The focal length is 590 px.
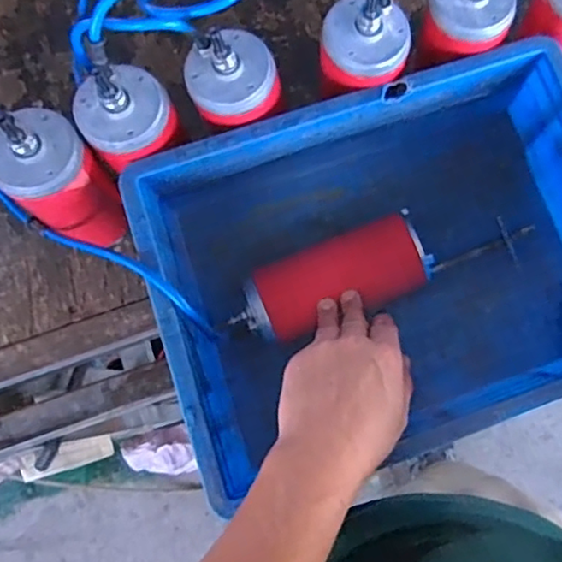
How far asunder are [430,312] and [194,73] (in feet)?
1.035

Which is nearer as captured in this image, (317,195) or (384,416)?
(384,416)

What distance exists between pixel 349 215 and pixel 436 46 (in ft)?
0.616

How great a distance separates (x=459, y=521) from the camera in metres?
0.429

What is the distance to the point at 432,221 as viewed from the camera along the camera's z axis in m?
0.605

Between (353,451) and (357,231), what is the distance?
11.16 inches

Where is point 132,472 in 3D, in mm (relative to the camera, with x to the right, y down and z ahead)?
(-315, 411, 1338)

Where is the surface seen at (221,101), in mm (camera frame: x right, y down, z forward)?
(-48, -147, 487)

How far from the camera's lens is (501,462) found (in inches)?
50.68

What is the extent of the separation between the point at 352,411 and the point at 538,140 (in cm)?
34.5

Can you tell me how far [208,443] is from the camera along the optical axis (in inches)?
18.34

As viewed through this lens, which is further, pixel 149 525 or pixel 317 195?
pixel 149 525

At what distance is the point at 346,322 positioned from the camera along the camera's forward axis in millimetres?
495

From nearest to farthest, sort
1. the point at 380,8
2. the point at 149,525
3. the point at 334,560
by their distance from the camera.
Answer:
the point at 334,560 → the point at 380,8 → the point at 149,525

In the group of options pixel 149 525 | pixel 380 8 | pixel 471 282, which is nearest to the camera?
pixel 380 8

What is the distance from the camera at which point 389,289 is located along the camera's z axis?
1.945 ft

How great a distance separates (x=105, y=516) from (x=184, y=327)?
39.83 inches

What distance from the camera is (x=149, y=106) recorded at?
48.6 cm

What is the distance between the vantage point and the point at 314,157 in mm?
602

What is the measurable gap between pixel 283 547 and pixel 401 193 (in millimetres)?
375

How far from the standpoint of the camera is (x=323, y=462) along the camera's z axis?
0.385 meters

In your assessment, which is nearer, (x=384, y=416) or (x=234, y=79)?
(x=384, y=416)

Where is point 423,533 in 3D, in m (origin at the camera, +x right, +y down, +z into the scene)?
(0.103, 0.180, 0.421)
